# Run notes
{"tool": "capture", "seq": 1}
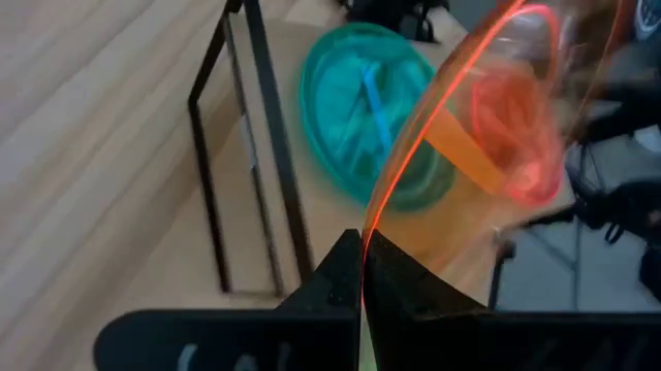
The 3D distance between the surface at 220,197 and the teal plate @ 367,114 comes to 18 cm.
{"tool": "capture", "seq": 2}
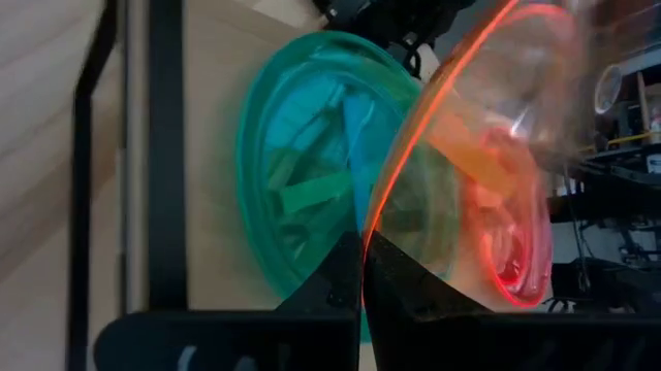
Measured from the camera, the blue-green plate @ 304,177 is 16 cm away.
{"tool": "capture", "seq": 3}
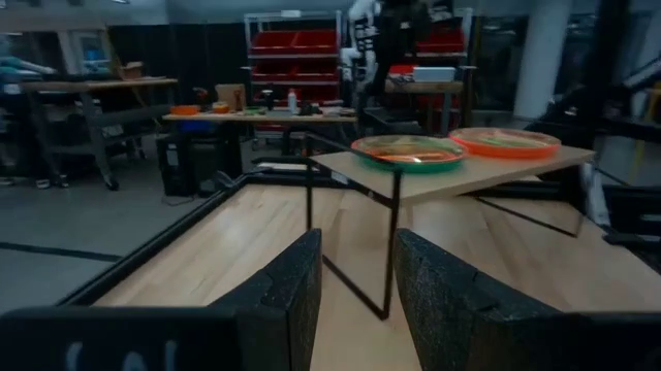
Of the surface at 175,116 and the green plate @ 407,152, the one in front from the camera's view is the green plate @ 407,152.
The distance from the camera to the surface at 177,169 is 325 cm.
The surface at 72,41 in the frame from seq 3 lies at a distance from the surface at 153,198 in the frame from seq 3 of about 261 cm.
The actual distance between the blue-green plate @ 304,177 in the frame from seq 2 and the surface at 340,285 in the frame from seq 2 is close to 10 cm.
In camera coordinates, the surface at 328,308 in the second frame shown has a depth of 6 cm.
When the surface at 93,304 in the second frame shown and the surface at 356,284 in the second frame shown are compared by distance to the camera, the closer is the surface at 356,284 in the second frame shown.
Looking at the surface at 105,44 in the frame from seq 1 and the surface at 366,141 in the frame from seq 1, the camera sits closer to the surface at 366,141 in the frame from seq 1.
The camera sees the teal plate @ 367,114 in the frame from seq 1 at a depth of 28 cm.
